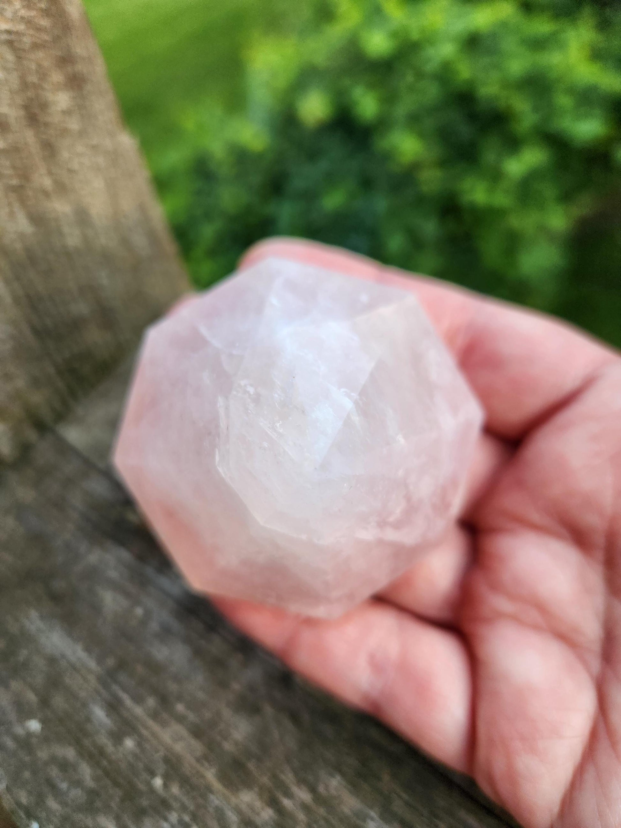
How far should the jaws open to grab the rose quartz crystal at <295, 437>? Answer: 58 mm.
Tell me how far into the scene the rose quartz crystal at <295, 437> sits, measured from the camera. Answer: 111 mm.
